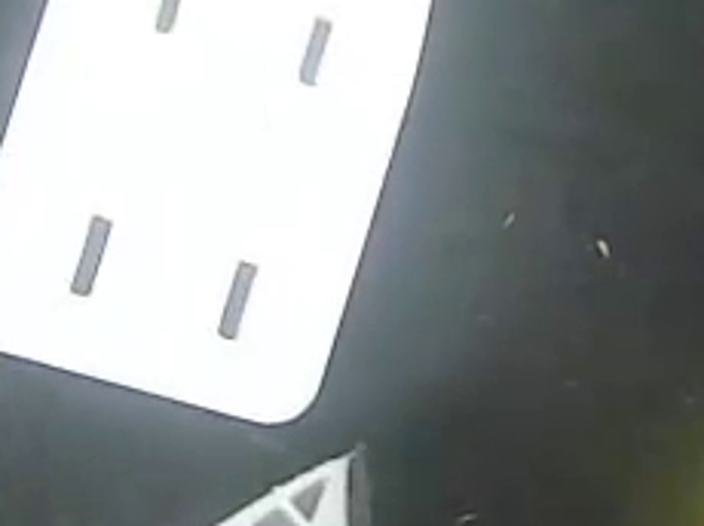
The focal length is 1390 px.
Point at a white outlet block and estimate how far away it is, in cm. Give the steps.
Pixel: (228, 44)
Opposite edges: (43, 17), (400, 127)
Apparent span = √((400 - 43)² + (127 - 17)²) = 374 px
Actual span ≈ 2.9 cm
Distance = focal length · actual span / apparent span = 1390 · 2.9 / 374 = 10.8 cm
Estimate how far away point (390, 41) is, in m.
0.115
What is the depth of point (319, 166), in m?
0.114
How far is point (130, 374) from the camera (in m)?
0.112
